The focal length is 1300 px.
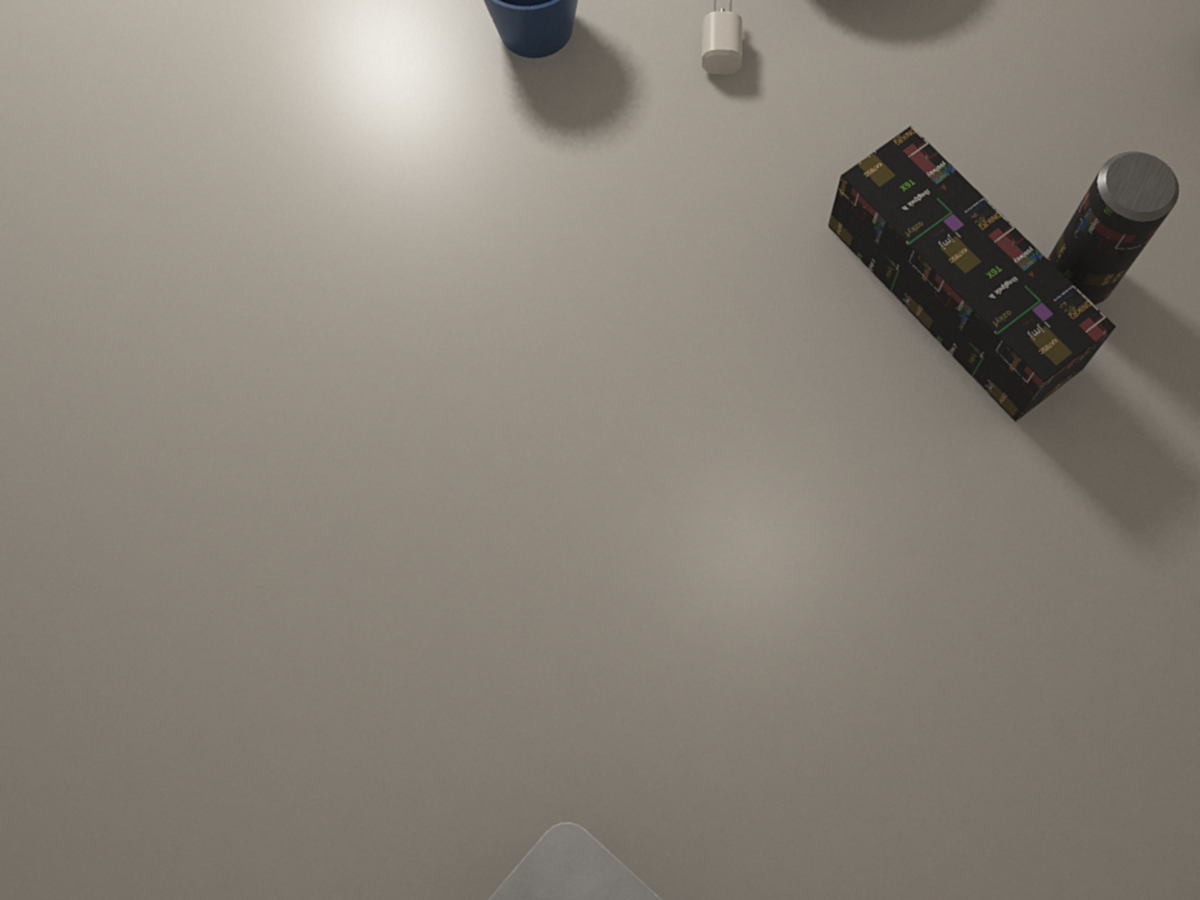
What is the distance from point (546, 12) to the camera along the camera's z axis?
1004mm

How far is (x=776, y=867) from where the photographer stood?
846 millimetres

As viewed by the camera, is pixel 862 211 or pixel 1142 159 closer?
pixel 1142 159

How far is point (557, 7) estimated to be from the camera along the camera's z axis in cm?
100.5

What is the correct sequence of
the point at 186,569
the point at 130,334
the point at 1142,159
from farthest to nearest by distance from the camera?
the point at 130,334 → the point at 186,569 → the point at 1142,159

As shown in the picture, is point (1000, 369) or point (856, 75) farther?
point (856, 75)

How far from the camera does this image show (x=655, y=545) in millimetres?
924

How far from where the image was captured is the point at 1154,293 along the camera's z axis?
0.978 m

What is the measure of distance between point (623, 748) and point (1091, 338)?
42.3 cm

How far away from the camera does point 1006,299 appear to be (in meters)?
0.899

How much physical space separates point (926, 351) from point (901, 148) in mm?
149

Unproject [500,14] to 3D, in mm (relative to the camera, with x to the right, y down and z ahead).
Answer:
(-78, -339, 1015)

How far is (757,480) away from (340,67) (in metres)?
0.491

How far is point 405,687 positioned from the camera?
0.895m

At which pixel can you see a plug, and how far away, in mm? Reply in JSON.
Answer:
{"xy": [722, 41], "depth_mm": 1034}

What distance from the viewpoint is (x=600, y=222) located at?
3.334ft

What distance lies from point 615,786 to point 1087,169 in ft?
1.959

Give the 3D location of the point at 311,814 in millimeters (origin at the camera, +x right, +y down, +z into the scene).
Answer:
(-192, 243, 868)
